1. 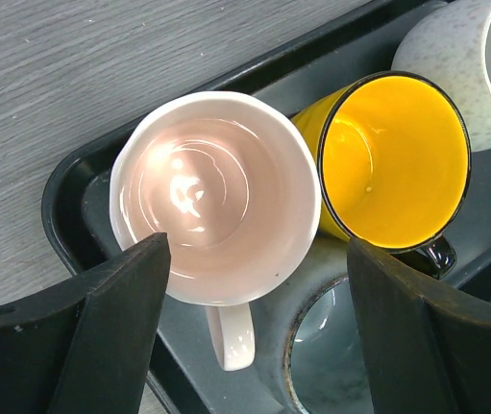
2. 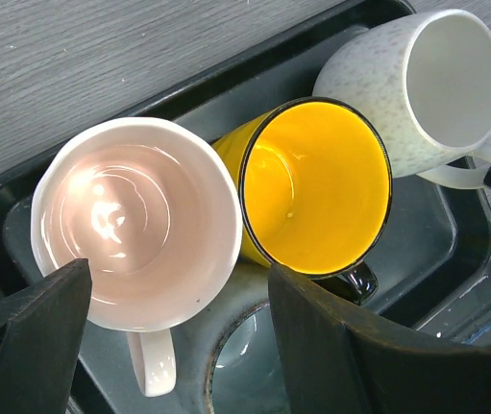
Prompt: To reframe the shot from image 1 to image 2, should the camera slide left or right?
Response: Right.

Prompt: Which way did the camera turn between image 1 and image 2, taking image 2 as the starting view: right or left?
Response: Left.

